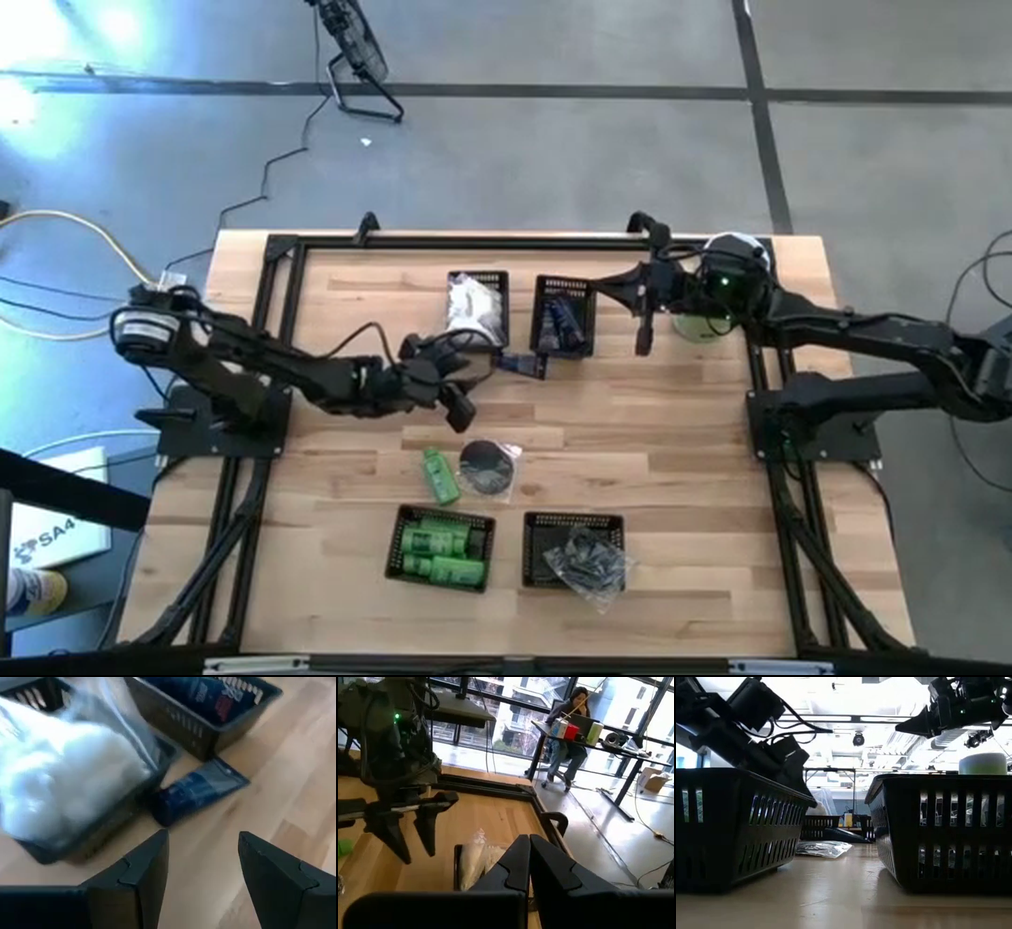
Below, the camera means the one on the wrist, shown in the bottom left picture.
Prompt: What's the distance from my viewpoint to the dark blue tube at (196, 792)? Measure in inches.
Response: 7 inches

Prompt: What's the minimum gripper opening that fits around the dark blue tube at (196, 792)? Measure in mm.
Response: 31 millimetres

